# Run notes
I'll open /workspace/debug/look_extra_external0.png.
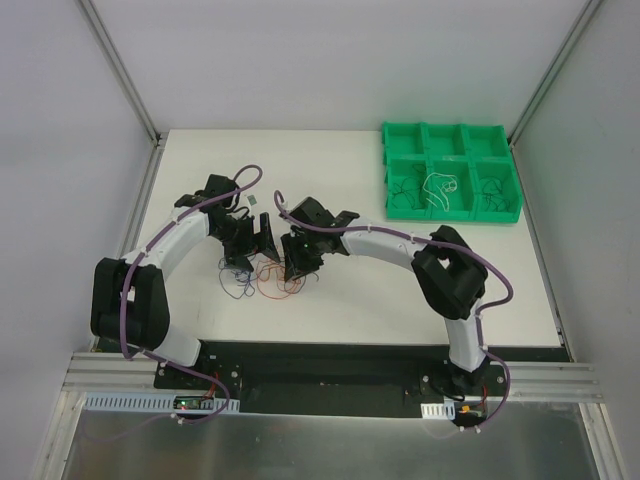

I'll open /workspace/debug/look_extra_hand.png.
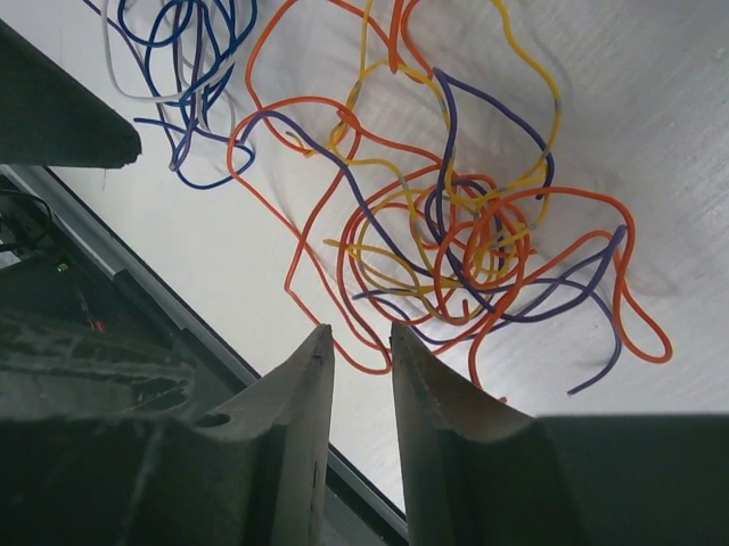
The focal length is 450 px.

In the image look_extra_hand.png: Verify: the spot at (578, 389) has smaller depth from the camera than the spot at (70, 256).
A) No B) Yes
B) Yes

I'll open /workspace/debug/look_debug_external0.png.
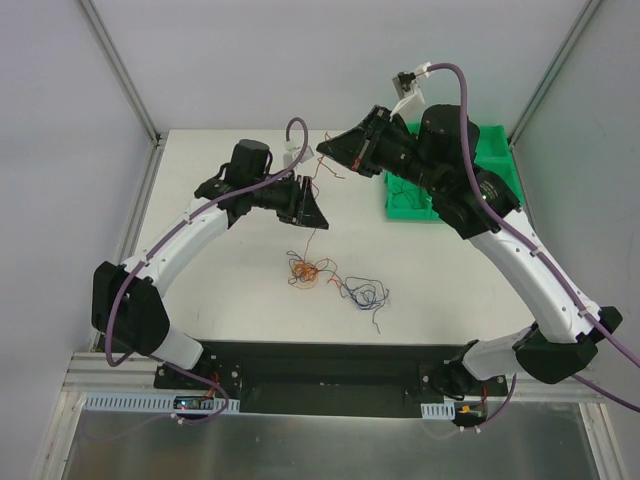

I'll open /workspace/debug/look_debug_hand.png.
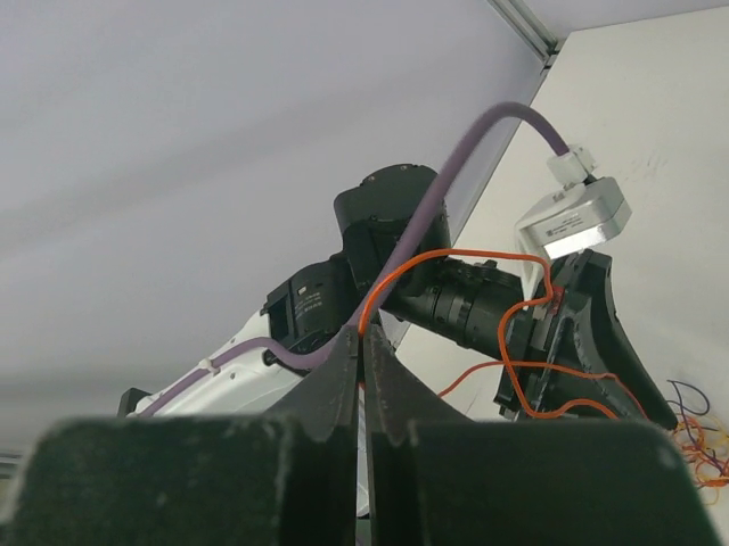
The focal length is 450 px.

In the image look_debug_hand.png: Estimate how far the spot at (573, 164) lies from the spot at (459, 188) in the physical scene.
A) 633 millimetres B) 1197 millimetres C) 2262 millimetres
A) 633 millimetres

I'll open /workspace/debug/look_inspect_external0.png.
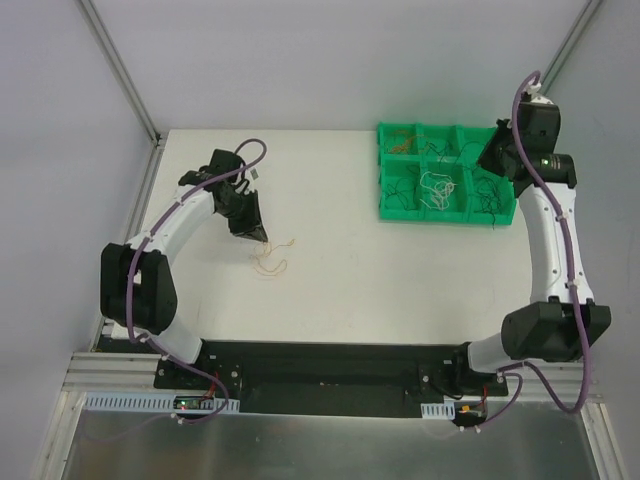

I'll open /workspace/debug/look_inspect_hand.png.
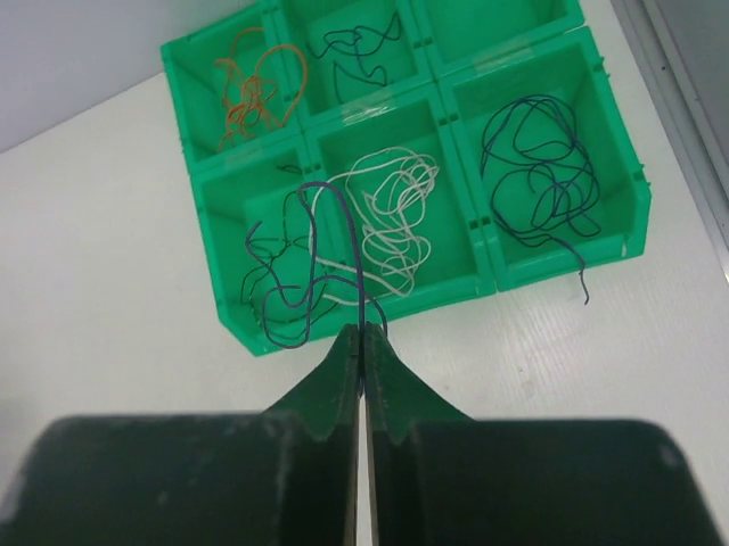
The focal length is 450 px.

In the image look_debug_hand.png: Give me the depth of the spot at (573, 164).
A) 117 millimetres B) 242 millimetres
B) 242 millimetres

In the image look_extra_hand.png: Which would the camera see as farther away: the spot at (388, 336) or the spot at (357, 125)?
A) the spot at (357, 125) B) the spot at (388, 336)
B) the spot at (388, 336)

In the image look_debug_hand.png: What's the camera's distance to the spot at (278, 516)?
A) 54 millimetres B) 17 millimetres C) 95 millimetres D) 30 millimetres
D) 30 millimetres

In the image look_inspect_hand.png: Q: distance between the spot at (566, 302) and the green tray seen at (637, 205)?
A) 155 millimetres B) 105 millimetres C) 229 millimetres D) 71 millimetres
B) 105 millimetres

